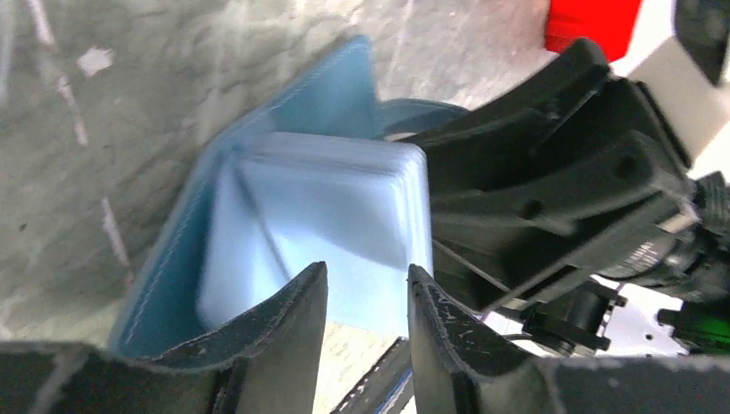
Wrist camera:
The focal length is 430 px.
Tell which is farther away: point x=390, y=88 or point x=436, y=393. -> point x=390, y=88
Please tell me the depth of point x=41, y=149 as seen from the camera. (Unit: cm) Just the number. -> 10.9
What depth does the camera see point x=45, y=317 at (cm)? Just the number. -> 12.3
